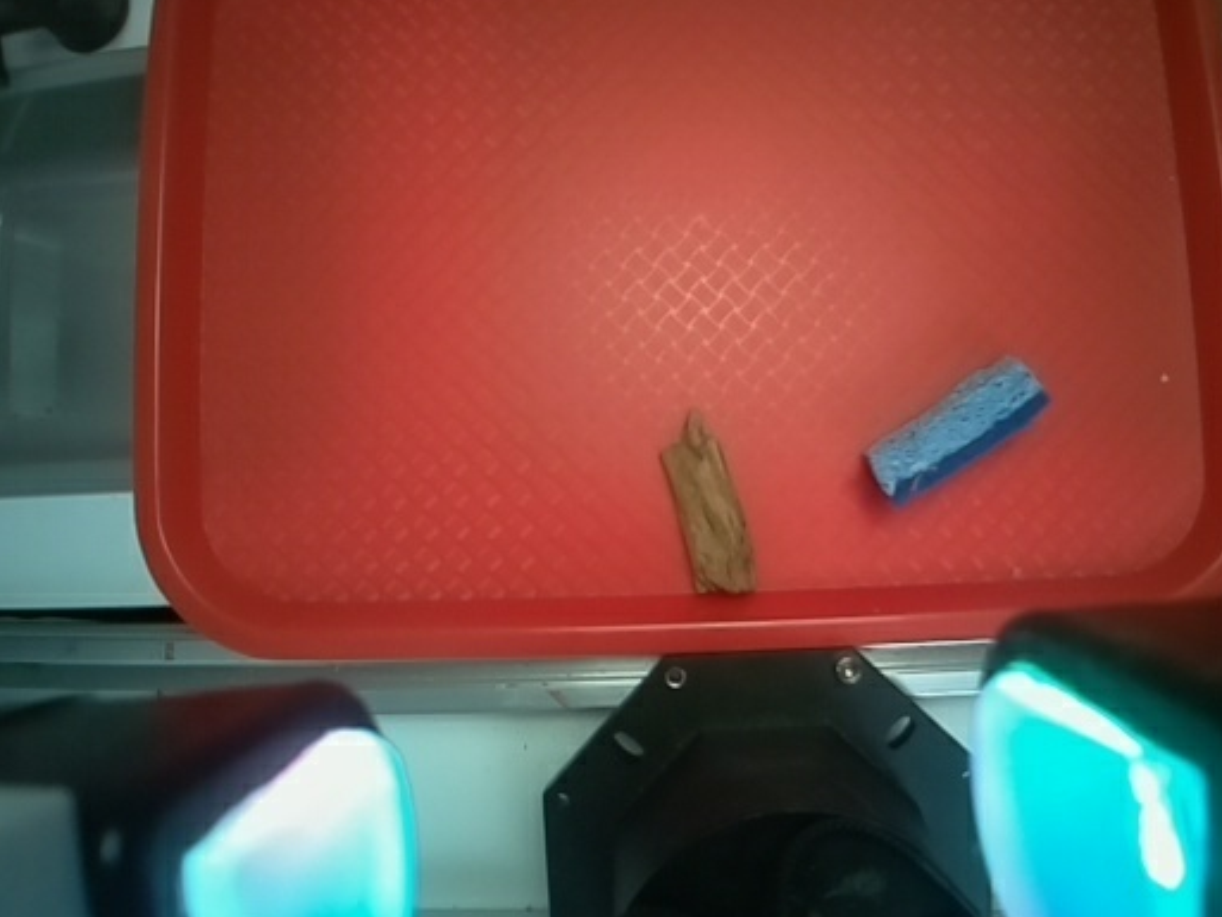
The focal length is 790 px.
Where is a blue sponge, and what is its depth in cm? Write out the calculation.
Location: (956, 429)
Edge pixels: (877, 487), (1034, 375)
Size in pixels = sqrt((1034 - 877)^2 + (487 - 375)^2) = 193 px
Physical size ≈ 7.0 cm
Distance from the camera = focal length * physical size / size in pixels = 790 * 7.0 / 193 = 28.7 cm
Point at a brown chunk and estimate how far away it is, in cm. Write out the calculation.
Location: (711, 506)
Edge pixels: (685, 421), (731, 594)
Size in pixels = sqrt((731 - 685)^2 + (594 - 421)^2) = 179 px
Physical size ≈ 6.4 cm
Distance from the camera = focal length * physical size / size in pixels = 790 * 6.4 / 179 = 28.2 cm
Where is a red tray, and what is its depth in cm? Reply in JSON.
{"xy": [453, 108], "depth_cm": 29.3}
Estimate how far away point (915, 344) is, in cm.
28.9
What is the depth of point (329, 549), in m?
0.283
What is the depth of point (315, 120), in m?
0.292
